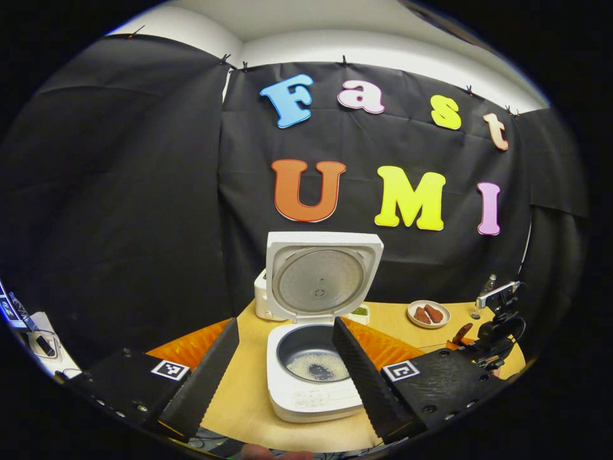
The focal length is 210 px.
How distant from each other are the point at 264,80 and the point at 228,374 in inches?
56.43

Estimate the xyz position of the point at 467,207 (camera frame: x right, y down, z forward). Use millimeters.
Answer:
(808, -127, 781)

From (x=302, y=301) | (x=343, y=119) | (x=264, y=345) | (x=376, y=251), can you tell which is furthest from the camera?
(x=343, y=119)

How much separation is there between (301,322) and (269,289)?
15.3 centimetres

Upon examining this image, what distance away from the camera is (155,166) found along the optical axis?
0.59 m

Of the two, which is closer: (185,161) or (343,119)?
(185,161)

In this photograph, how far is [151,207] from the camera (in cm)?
60.6

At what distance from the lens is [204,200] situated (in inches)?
32.59

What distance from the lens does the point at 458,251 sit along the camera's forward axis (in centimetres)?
82.5

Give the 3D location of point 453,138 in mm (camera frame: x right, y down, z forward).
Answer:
(751, -524, 728)

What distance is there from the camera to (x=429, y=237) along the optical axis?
0.86 metres

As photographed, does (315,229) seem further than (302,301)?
Yes

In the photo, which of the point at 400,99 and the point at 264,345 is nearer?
the point at 264,345

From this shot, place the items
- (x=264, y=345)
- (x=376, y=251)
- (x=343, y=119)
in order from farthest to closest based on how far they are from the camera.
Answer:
(x=343, y=119), (x=264, y=345), (x=376, y=251)

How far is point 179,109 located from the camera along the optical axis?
60.5 centimetres

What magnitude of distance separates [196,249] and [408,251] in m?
0.98

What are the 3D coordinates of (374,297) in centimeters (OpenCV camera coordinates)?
(34.4, 37.9, 93.0)

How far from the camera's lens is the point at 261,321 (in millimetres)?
665

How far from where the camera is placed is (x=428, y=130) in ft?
2.51

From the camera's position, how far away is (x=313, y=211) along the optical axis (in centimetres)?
93.4

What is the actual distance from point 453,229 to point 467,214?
0.407ft

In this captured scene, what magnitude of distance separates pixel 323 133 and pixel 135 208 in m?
0.89

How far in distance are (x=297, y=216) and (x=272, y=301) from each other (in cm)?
57.3
